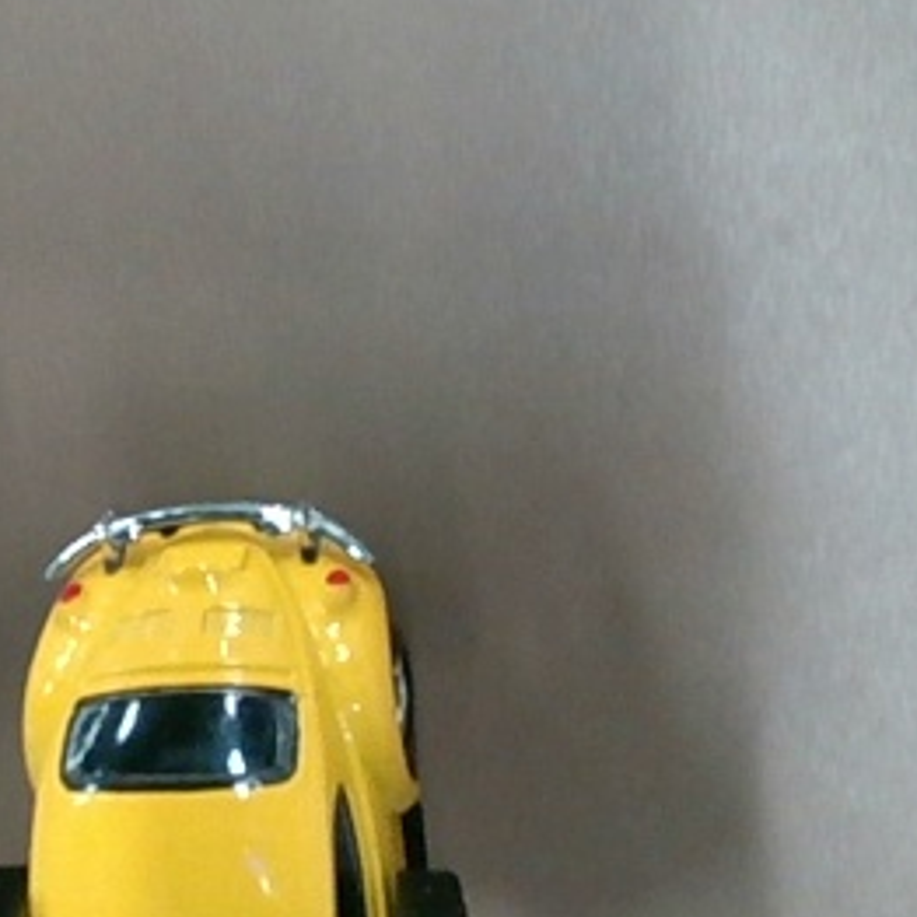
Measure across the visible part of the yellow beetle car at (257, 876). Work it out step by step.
Actual size ~ 3.9 cm
Endpoints: (29, 882), (396, 873)
Size in pixels = sqrt((396 - 29)**2 + (882 - 873)**2) = 367 px
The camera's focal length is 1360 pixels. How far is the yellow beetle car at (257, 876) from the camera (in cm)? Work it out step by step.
Distance from the camera = focal length * actual size / size in pixels = 1360 * 3.9 / 367 = 14.5 cm
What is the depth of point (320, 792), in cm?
13.9
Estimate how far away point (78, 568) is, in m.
0.157
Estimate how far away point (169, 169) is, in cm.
17.2
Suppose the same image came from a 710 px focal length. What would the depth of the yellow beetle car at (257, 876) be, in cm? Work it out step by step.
Distance from the camera = focal length * actual size / size in pixels = 710 * 3.9 / 367 = 7.5 cm
